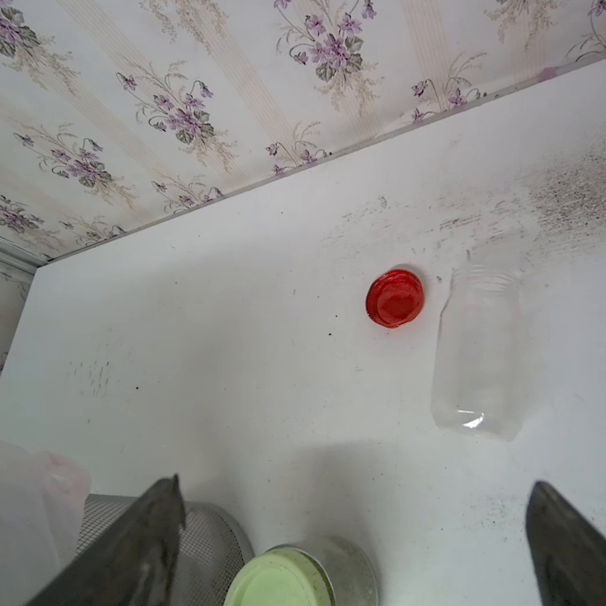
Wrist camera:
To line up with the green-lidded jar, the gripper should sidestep left.
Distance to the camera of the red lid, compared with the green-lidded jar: farther.
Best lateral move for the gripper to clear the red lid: left.
